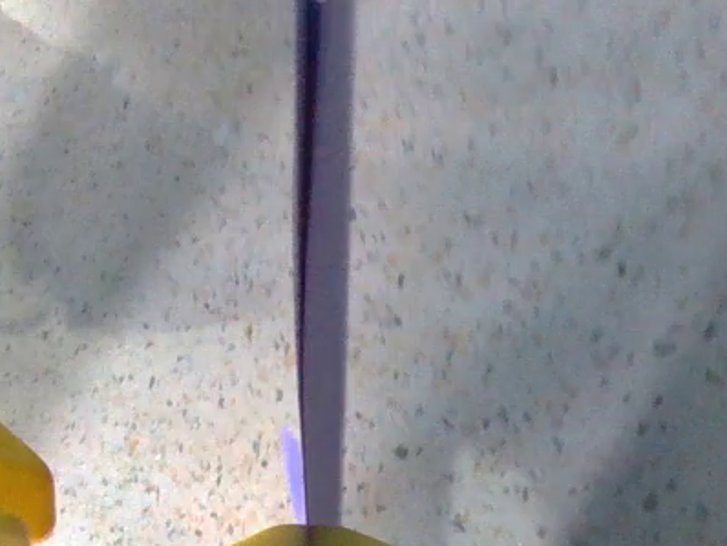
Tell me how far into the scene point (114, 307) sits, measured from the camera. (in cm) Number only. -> 27.4
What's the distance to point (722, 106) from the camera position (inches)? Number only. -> 6.9
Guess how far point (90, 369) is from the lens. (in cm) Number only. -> 27.3
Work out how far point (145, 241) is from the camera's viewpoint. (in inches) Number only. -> 10.8
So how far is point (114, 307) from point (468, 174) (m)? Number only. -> 0.150
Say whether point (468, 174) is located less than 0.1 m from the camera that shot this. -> no
